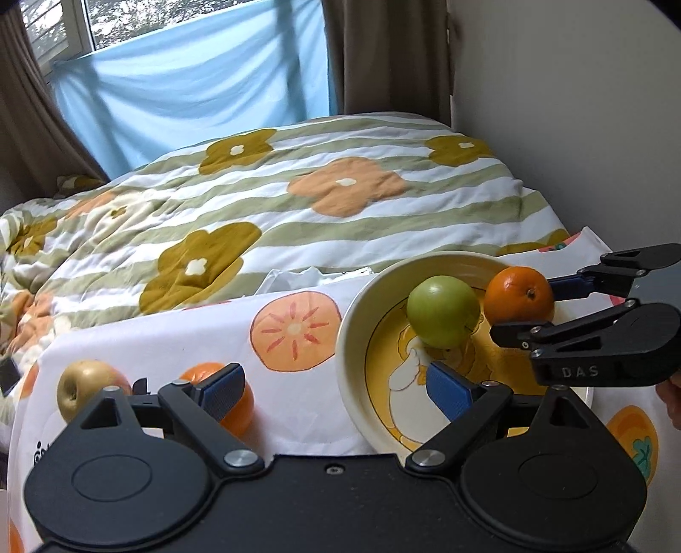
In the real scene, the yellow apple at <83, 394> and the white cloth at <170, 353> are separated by 98 mm, point to point.
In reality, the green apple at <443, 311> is 53 mm wide.
